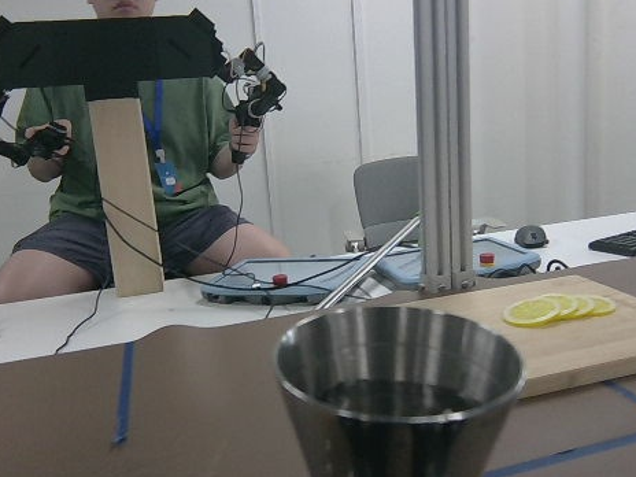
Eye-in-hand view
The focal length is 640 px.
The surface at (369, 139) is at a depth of 2.8m.
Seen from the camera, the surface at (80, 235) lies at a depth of 1.6m.
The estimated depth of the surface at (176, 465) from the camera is 0.5m.
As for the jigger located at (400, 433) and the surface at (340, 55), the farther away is the surface at (340, 55).
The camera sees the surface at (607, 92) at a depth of 2.5m.
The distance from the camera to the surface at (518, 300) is 0.7m.
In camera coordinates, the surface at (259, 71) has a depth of 1.4m.
